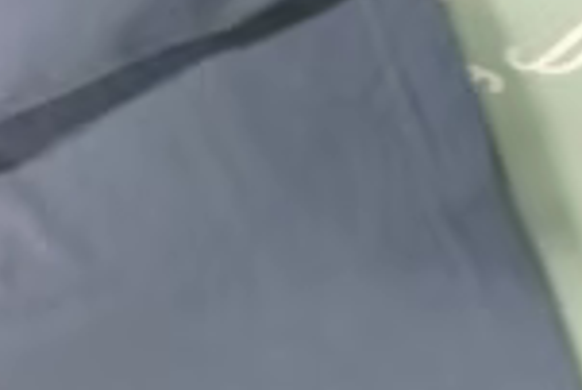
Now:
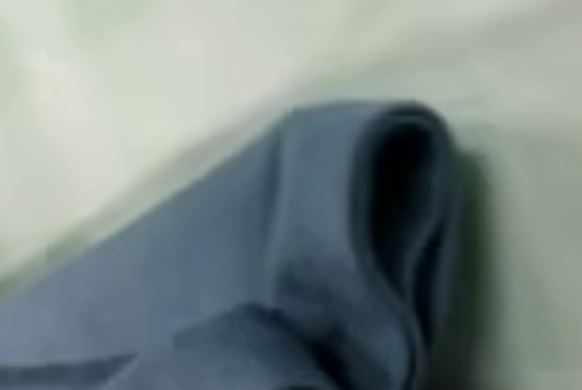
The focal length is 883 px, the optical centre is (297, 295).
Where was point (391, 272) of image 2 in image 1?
out of view
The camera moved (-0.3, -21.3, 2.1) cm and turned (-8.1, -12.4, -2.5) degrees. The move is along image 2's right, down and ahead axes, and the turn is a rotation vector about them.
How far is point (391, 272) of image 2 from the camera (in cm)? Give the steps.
Match in image 1: out of view, so can't triangulate
Estimated depth ≈ 18.1 cm
